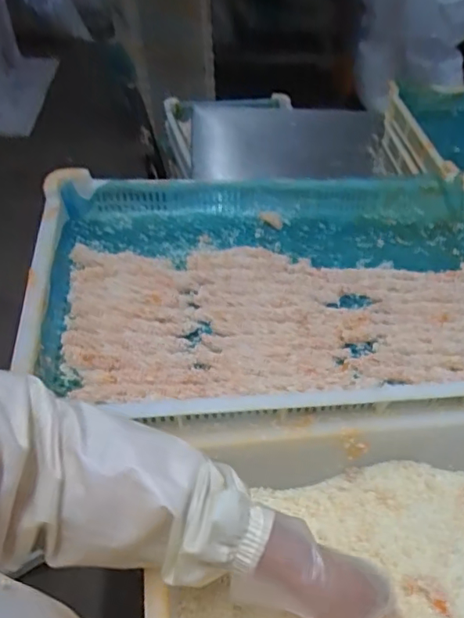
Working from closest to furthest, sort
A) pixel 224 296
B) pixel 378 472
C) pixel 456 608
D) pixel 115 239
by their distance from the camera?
pixel 456 608
pixel 378 472
pixel 224 296
pixel 115 239

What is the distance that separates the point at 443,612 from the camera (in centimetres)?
43.0

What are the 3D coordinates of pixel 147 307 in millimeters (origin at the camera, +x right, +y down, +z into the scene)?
(-92, 4, 616)

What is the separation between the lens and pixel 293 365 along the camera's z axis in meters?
0.550

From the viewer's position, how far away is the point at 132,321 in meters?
0.597

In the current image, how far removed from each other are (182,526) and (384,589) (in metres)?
0.181

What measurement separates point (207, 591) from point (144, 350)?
0.829 ft

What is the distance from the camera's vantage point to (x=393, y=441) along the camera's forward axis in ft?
1.683

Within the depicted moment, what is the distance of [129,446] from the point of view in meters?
0.363

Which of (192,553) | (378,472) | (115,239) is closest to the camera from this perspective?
(192,553)

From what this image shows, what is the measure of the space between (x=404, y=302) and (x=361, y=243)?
144mm

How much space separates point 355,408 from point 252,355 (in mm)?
123

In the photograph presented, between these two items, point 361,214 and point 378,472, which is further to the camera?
point 361,214

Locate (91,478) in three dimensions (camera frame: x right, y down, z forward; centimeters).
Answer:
(-9.2, 11.3, 34.3)

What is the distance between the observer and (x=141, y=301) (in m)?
0.622

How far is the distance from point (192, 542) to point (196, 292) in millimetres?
351

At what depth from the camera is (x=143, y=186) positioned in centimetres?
76.7

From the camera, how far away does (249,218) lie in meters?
0.778

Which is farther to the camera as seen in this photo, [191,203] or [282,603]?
[191,203]

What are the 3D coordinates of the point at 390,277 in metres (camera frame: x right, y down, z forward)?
(0.202, -0.037, 0.664)

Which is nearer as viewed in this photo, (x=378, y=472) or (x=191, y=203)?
(x=378, y=472)

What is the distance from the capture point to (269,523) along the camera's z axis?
1.190 ft

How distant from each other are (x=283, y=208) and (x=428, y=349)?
318 mm
